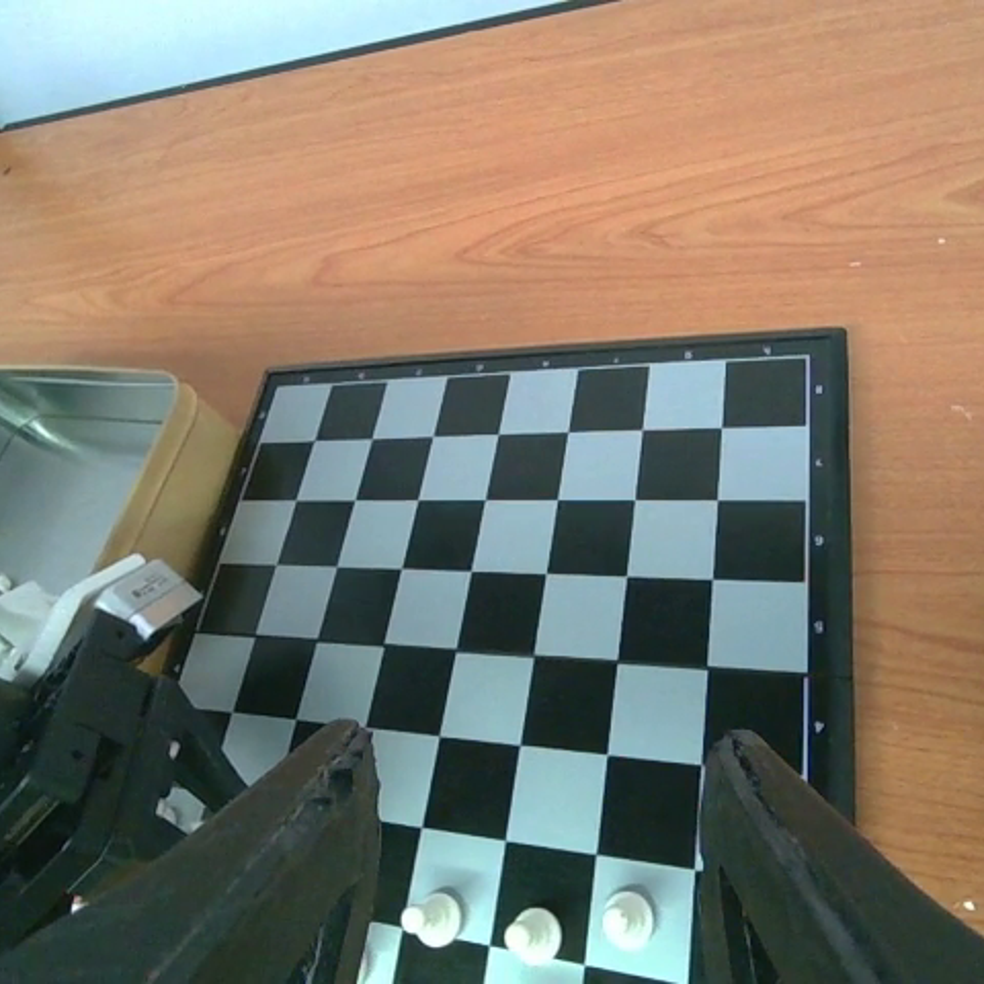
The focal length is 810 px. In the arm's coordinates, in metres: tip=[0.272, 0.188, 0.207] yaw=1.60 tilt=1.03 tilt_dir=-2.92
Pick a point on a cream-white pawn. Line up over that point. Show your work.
Cream-white pawn: at (630, 917)
Going straight down, the gripper lands at: (739, 873)
Gap right in the picture ≈ -0.030 m
Gap up in the picture ≈ -0.012 m
Picture right, in the arm's axes = (cos(yaw), sin(yaw)) = (cos(1.60), sin(1.60)) = (-0.029, 1.000)
Picture up, in the arm's axes = (-sin(yaw), cos(yaw)) = (-1.000, -0.029)
Move = gap right × picture right + gap up × picture up = -0.030 × (-0.029, 1.000) + (-0.012) × (-1.000, -0.029) = (0.013, -0.030) m
New position = tip + move = (0.272, 0.188) + (0.013, -0.030) = (0.285, 0.158) m
Length of the move = √(0.013² + (-0.030)²) = 0.033 m
Lined up already (within 0.02 m)? 0.033 ≥ 0.02, so no
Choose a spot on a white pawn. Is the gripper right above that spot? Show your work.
White pawn: at (435, 921)
Going straight down, the gripper lands at: (739, 873)
Gap right in the picture ≈ -0.094 m
Gap up in the picture ≈ -0.013 m
Picture right, in the arm's axes = (cos(yaw), sin(yaw)) = (cos(1.60), sin(1.60)) = (-0.029, 1.000)
Picture up, in the arm's axes = (-sin(yaw), cos(yaw)) = (-1.000, -0.029)
Move = gap right × picture right + gap up × picture up = -0.094 × (-0.029, 1.000) + (-0.013) × (-1.000, -0.029) = (0.016, -0.094) m
New position = tip + move = (0.272, 0.188) + (0.016, -0.094) = (0.288, 0.094) m
Length of the move = √(0.016² + (-0.094)²) = 0.095 m
Lined up (within 0.02 m)? 0.095 ≥ 0.02, so no
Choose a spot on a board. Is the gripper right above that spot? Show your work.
Board: at (558, 568)
Going straight down, the gripper lands at: (739, 873)
Gap right in the picture ≈ -0.054 m
Gap up in the picture ≈ 0.108 m
Picture right, in the arm's axes = (cos(yaw), sin(yaw)) = (cos(1.60), sin(1.60)) = (-0.029, 1.000)
Picture up, in the arm's axes = (-sin(yaw), cos(yaw)) = (-1.000, -0.029)
Move = gap right × picture right + gap up × picture up = -0.054 × (-0.029, 1.000) + 0.108 × (-1.000, -0.029) = (-0.106, -0.057) m
New position = tip + move = (0.272, 0.188) + (-0.106, -0.057) = (0.166, 0.131) m
Length of the move = √((-0.106)² + (-0.057)²) = 0.120 m
Lined up (within 0.02 m)? 0.120 ≥ 0.02, so no
